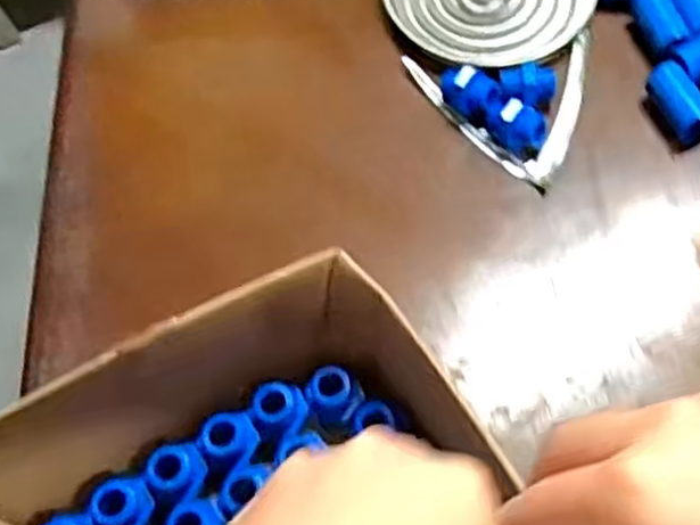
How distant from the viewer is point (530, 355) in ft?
1.531

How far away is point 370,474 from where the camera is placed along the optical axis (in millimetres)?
194

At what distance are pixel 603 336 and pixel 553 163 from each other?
0.116m

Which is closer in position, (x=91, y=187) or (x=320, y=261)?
(x=320, y=261)

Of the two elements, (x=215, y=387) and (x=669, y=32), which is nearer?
(x=215, y=387)

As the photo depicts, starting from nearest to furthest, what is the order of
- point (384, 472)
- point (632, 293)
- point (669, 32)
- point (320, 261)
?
point (384, 472)
point (320, 261)
point (632, 293)
point (669, 32)

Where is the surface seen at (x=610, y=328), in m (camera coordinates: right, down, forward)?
(0.147, 0.037, 0.471)

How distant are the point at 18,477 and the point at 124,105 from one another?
9.66 inches

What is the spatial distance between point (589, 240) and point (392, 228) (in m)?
0.118

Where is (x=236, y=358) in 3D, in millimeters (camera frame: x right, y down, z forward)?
(-52, 45, 421)

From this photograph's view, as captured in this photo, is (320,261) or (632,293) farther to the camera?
(632,293)

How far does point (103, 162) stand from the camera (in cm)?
55.0

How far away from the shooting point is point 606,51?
548mm

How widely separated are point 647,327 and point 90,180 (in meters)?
0.342

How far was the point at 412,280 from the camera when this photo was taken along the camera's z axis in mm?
495

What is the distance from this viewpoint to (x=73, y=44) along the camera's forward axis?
60.1 cm

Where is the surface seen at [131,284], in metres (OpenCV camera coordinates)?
(-0.120, 0.011, 0.511)

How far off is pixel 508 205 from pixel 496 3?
0.153m

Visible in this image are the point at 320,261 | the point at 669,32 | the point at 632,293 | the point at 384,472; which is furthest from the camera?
the point at 669,32

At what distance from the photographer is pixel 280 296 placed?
402 millimetres

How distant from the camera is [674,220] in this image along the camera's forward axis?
1.629 feet

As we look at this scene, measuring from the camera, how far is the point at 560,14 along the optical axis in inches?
22.00

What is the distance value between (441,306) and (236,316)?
130 mm
